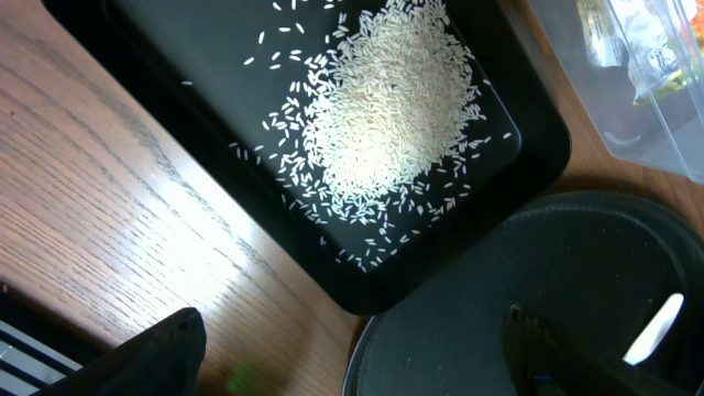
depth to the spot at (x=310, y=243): 267 millimetres
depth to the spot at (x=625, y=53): 227 millimetres
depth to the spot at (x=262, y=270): 271 millimetres
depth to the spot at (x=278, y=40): 225 millimetres
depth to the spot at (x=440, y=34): 238 millimetres
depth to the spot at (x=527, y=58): 235 millimetres
